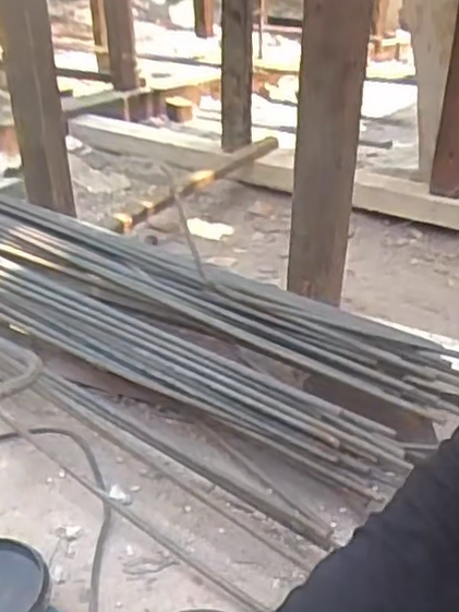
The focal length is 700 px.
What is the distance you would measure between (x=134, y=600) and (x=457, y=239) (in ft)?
3.479

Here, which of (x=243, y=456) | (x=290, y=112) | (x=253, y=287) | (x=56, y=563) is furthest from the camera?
(x=290, y=112)

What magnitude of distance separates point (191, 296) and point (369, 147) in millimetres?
1209

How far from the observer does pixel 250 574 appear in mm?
693

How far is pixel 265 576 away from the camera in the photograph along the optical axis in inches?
27.05

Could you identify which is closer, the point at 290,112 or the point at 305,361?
the point at 305,361

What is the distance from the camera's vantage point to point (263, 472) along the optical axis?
81.9cm

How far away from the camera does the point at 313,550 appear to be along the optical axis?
0.704 meters

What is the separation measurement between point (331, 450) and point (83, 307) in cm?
40.0

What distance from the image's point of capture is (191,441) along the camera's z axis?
89.3 centimetres

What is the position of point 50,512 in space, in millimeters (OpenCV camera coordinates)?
(-200, 232, 787)

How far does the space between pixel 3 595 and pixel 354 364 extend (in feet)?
1.501

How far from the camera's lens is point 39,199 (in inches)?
52.28

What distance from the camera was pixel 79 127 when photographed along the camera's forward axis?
1.921 m

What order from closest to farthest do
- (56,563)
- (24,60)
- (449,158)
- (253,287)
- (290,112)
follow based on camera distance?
(56,563) < (253,287) < (24,60) < (449,158) < (290,112)

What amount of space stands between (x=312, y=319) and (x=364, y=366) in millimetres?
92

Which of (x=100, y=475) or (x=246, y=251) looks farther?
(x=246, y=251)

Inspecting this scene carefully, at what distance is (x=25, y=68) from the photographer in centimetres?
120.9

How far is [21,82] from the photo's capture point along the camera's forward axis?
122.8 cm

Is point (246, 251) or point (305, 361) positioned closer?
point (305, 361)

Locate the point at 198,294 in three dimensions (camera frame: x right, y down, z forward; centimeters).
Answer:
(-3.8, -1.2, 94.9)

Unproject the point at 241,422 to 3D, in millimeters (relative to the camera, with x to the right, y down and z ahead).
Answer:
(14, 134, 799)

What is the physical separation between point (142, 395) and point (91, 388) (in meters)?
0.077
